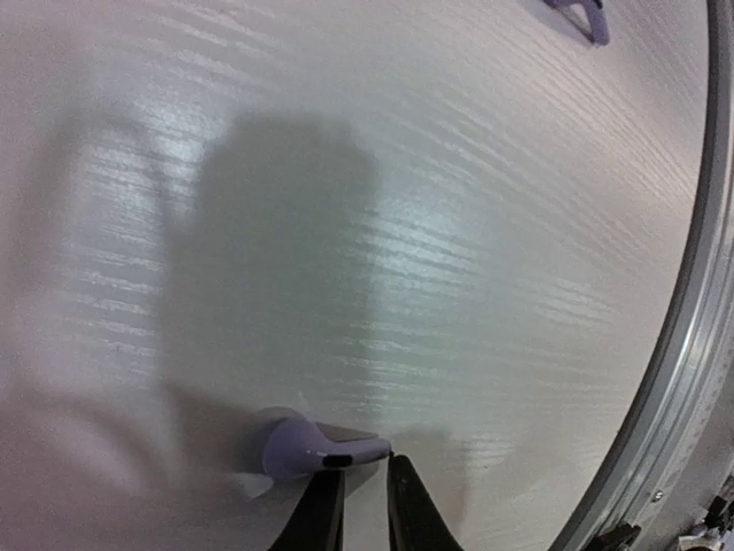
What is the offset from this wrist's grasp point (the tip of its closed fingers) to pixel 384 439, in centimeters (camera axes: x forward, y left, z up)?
(0.5, -0.5, 0.8)

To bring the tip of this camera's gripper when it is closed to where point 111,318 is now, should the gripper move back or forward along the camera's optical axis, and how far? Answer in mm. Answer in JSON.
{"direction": "back", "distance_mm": 24}

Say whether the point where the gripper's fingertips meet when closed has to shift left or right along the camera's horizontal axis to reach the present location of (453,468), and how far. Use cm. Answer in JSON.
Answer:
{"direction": "right", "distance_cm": 2.8}

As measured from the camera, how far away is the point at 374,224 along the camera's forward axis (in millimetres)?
85

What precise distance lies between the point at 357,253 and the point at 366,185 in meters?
0.01

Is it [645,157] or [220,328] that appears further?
[645,157]

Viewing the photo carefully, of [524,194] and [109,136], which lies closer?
[109,136]

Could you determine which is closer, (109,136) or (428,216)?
(109,136)

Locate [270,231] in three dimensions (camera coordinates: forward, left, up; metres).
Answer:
(0.077, 0.019, 0.008)

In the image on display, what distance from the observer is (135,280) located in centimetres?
7.0

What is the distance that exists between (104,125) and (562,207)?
0.12m

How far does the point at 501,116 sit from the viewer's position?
0.297 ft

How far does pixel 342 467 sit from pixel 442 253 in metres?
0.06

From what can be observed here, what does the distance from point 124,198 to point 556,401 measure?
14.1cm

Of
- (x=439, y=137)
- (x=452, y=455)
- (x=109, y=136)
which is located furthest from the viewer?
(x=452, y=455)

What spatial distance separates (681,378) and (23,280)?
0.919ft

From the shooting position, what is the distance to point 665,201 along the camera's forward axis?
126mm

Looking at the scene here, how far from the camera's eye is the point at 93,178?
6.3 centimetres

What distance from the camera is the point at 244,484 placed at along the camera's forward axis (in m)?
0.09

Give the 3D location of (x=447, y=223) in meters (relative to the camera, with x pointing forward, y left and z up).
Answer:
(0.091, -0.020, 0.011)

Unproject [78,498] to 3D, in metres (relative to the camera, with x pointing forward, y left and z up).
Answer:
(0.072, 0.075, -0.060)

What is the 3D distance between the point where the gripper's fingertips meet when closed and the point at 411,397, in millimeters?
24

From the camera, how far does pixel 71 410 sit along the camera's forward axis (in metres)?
0.07

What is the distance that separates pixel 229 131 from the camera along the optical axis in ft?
0.23

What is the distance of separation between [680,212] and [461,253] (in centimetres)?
12.4

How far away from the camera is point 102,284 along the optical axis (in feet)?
0.22

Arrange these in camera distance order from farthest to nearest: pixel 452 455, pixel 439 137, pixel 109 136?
pixel 452 455
pixel 439 137
pixel 109 136
